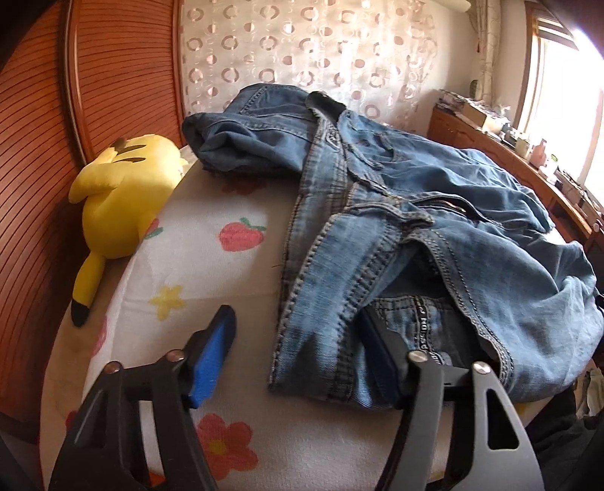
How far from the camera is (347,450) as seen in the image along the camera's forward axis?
0.252 feet

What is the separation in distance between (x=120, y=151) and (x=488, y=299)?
0.701m

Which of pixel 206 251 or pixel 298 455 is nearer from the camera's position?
pixel 298 455

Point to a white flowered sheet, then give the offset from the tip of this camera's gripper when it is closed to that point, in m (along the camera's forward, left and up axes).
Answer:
[211,272], offset (0.012, 0.055, 0.023)

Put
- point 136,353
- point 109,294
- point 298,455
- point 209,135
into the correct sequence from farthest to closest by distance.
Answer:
point 109,294, point 209,135, point 136,353, point 298,455

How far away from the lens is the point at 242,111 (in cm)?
28.8

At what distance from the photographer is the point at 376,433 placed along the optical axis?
0.082m

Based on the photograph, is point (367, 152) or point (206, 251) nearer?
point (206, 251)

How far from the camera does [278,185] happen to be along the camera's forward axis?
0.703 feet

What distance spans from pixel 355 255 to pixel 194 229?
0.405ft

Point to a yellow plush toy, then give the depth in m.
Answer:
(120, 196), 0.316 m

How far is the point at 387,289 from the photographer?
0.410ft

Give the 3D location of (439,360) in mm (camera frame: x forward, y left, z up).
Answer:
(96, -74, -55)

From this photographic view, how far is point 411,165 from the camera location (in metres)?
0.239

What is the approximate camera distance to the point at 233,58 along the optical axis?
1338 millimetres

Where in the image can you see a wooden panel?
(42, 150)

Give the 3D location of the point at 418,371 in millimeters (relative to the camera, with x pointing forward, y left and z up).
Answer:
(64, -41, -39)

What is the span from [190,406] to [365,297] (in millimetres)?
88

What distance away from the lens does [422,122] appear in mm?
1726

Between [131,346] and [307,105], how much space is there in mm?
343
